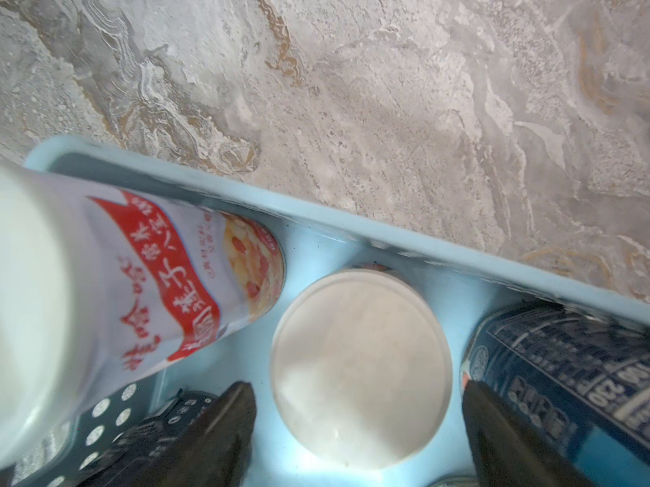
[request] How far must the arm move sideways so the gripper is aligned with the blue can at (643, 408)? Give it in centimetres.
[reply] right by 7.6 centimetres
